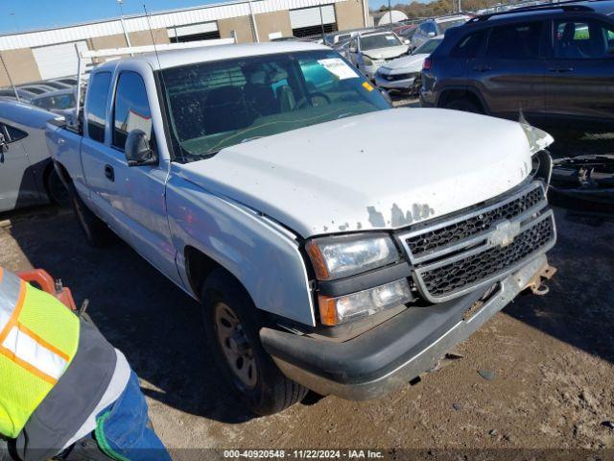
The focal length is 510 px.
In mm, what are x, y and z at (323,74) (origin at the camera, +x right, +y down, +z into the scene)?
(125, -1165, 3793)

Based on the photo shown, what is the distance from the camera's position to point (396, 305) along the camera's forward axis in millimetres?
2164

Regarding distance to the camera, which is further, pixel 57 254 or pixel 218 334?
pixel 57 254

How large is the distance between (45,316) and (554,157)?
20.8ft

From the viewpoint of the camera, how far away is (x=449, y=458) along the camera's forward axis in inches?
93.9

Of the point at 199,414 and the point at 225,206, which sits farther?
the point at 199,414

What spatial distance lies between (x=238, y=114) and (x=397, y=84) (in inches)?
377

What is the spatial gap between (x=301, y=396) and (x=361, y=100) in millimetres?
2160

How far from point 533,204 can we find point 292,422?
5.66ft

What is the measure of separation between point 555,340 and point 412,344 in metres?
1.47

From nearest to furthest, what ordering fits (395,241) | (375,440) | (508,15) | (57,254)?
(395,241) < (375,440) < (57,254) < (508,15)

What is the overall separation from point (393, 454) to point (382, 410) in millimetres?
321

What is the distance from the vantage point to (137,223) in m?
3.62

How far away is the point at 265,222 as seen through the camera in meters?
2.20

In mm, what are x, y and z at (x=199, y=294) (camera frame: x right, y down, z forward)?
(-657, 388, 3088)

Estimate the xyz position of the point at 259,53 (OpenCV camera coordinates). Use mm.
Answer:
(-343, -1278, 3666)

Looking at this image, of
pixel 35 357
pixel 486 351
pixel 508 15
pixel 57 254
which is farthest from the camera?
pixel 508 15

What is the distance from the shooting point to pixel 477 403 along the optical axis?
106 inches

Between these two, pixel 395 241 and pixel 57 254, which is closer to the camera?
pixel 395 241

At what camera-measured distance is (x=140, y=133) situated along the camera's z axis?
2.96 meters

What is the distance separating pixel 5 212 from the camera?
7238 millimetres

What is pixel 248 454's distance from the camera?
2.61 metres

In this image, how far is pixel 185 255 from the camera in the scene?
9.67 ft
